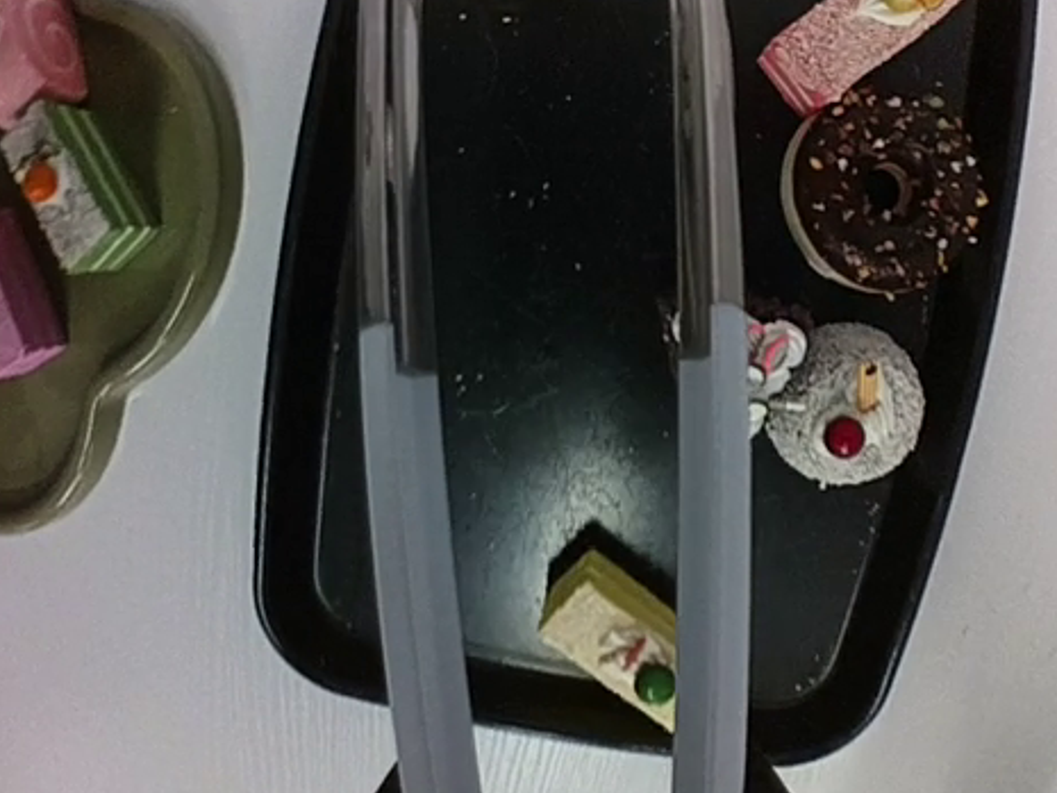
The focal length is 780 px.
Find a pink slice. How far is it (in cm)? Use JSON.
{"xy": [862, 21], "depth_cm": 21.8}
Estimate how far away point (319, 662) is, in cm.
27.3
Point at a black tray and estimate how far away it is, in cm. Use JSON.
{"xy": [319, 571], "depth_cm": 28.8}
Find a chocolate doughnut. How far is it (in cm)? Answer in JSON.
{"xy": [885, 192], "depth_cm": 24.8}
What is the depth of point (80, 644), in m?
0.30
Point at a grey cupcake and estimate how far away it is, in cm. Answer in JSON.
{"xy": [842, 405], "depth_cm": 24.0}
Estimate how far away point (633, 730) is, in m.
0.27
